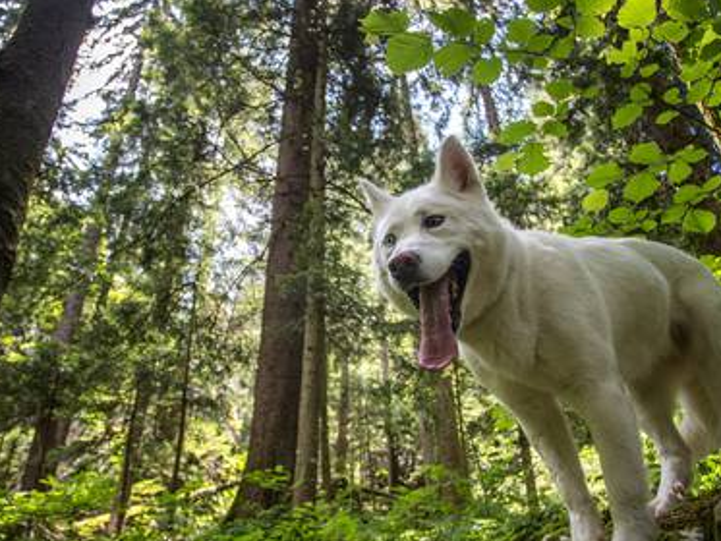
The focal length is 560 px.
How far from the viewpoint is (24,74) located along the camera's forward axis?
11.6 ft

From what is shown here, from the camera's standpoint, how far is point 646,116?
299 inches

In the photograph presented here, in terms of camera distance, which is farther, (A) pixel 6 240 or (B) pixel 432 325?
(A) pixel 6 240

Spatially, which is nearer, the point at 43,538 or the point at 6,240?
the point at 6,240

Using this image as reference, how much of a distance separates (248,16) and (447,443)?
9.76 metres

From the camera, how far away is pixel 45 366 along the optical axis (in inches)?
369

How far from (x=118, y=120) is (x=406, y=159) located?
6324 mm

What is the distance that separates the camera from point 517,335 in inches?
101

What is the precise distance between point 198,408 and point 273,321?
143 inches

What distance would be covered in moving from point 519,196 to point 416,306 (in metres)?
8.20

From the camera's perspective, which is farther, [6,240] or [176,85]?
[176,85]

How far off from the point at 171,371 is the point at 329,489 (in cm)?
396

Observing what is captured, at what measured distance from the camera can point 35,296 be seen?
1164cm

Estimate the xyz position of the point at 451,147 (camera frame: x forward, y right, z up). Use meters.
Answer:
(3.21, 0.50, 0.67)

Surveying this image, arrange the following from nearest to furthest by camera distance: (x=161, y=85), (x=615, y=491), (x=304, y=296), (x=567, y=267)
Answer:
(x=615, y=491) < (x=567, y=267) < (x=304, y=296) < (x=161, y=85)

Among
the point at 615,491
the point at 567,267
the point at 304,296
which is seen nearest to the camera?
the point at 615,491

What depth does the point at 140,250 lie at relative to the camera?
40.5ft

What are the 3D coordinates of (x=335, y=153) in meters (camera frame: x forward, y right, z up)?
(10.95, -0.50, 2.21)

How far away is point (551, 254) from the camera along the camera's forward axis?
3.01 m

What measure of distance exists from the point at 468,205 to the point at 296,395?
7818 mm

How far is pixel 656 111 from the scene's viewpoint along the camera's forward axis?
6732 mm

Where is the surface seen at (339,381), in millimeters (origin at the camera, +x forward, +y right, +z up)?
(25194, -1009, -5164)

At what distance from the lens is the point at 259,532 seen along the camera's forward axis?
527cm
